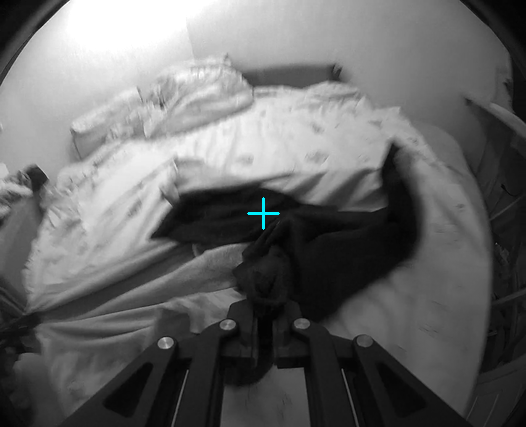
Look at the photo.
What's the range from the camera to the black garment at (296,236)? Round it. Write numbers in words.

twenty centimetres

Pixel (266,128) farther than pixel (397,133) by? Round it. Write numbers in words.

fourteen centimetres

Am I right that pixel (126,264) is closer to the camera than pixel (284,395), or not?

no

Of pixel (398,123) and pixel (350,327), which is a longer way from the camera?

pixel (398,123)

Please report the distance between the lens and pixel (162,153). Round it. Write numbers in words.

sixty-three centimetres

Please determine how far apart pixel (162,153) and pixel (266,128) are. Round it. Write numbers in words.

thirty-eight centimetres

